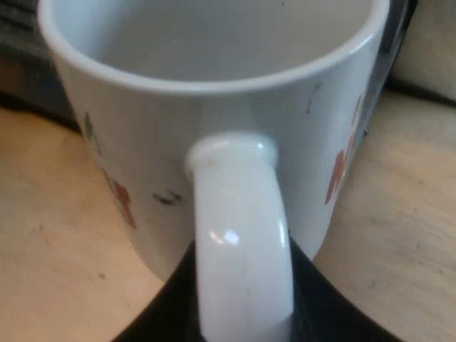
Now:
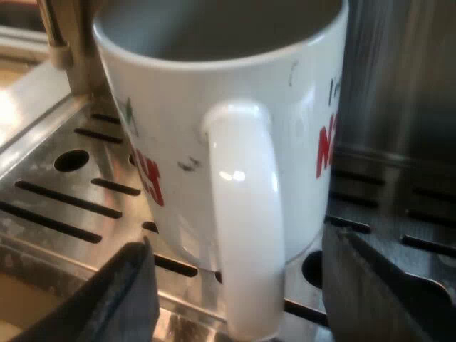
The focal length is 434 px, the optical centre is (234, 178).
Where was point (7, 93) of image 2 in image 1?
out of view
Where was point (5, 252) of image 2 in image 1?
out of view
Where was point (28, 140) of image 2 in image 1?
out of view
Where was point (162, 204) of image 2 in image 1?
moved
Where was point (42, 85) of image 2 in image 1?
out of view
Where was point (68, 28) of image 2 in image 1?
out of view
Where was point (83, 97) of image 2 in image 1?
out of view
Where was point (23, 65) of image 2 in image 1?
out of view
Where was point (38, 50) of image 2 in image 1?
out of view
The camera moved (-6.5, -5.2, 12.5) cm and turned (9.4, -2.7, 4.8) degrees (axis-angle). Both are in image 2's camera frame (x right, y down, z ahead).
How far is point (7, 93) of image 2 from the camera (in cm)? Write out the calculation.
Same point in image 1: out of view, so can't triangulate
Depth by eye ≈ 31.3 cm
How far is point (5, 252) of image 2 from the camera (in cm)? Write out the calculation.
Same point in image 1: out of view, so can't triangulate
Depth by eye ≈ 19.6 cm
